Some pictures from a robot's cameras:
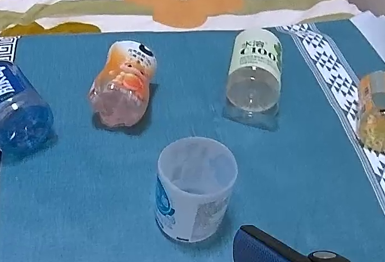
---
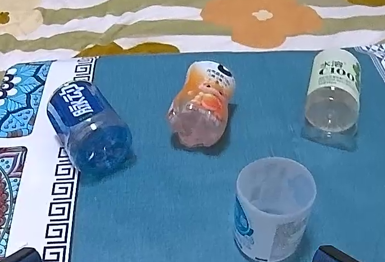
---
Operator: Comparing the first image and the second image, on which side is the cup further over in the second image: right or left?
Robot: Right
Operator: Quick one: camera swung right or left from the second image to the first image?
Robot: Right
